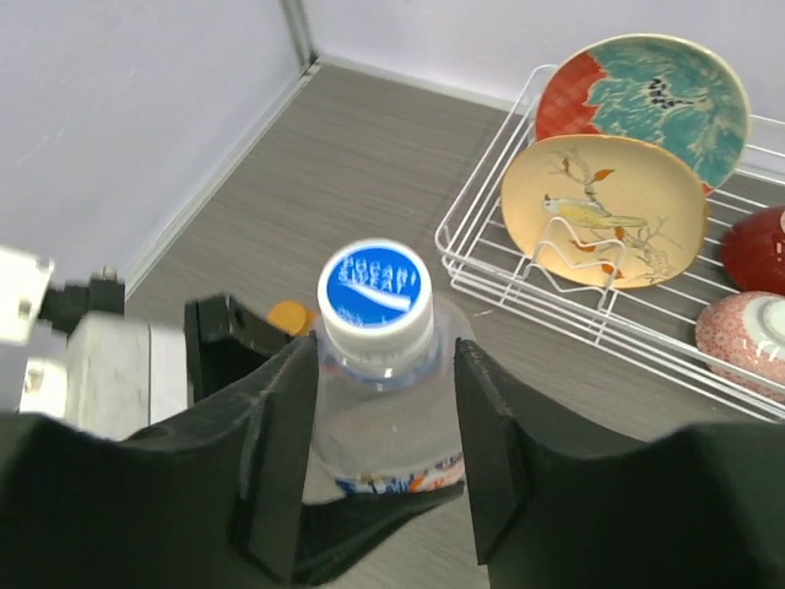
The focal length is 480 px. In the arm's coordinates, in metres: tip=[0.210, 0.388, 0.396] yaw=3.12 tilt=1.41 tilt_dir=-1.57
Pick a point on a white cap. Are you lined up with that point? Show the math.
White cap: pixel (374, 282)
Going straight down, the gripper lands at: (385, 351)
Error right in the picture ≈ 0.003 m
Error up in the picture ≈ 0.004 m
Picture right, in the arm's axes = (cos(yaw), sin(yaw)) = (cos(3.12), sin(3.12)) = (-1.000, 0.022)
Picture up, in the arm's axes = (-sin(yaw), cos(yaw)) = (-0.022, -1.000)
Move = error right × picture right + error up × picture up = 0.003 × (-1.000, 0.022) + 0.004 × (-0.022, -1.000) = (-0.003, -0.004) m
New position = tip + move = (0.210, 0.388) + (-0.003, -0.004) = (0.207, 0.384) m
Length of the move = √((-0.003)² + (-0.004)²) = 0.005 m
Lined up (within 0.02 m)? 0.005 < 0.02, so yes
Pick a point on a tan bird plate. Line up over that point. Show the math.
Tan bird plate: pixel (617, 189)
Going straight down, the gripper lands at: (385, 351)
Error right in the picture ≈ 0.185 m
Error up in the picture ≈ 0.262 m
Picture right, in the arm's axes = (cos(yaw), sin(yaw)) = (cos(3.12), sin(3.12)) = (-1.000, 0.022)
Picture up, in the arm's axes = (-sin(yaw), cos(yaw)) = (-0.022, -1.000)
Move = error right × picture right + error up × picture up = 0.185 × (-1.000, 0.022) + 0.262 × (-0.022, -1.000) = (-0.191, -0.258) m
New position = tip + move = (0.210, 0.388) + (-0.191, -0.258) = (0.019, 0.130) m
Length of the move = √((-0.191)² + (-0.258)²) = 0.321 m
Lined up before the move (within 0.02 m)? 0.321 ≥ 0.02, so no
